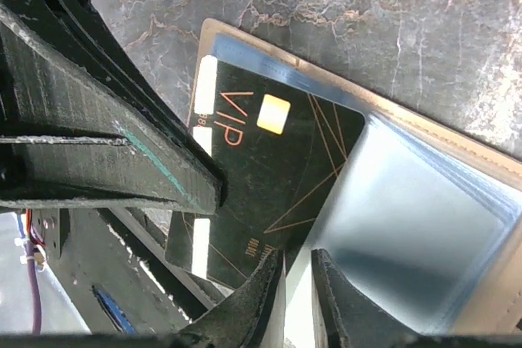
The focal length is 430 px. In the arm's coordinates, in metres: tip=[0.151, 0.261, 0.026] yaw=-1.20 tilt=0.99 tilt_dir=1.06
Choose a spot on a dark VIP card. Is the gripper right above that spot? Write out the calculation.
Dark VIP card: pixel (278, 134)
Spot straight below the gripper: (330, 248)
Gap right in the image ≈ -0.021 m
Gap up in the image ≈ 0.042 m
Image right, in the arm's axes = (cos(yaw), sin(yaw)) = (cos(-1.20), sin(-1.20)) = (0.362, -0.932)
Image up, in the arm's axes = (-sin(yaw), cos(yaw)) = (0.932, 0.362)
Move = gap right × image right + gap up × image up = -0.021 × (0.362, -0.932) + 0.042 × (0.932, 0.362) = (0.032, 0.035) m
Goal = tip + move = (0.151, 0.261) + (0.032, 0.035) = (0.183, 0.296) m
Distance to move = √(0.032² + 0.035²) = 0.047 m
Lined up (within 0.02 m)? 0.047 ≥ 0.02, so no
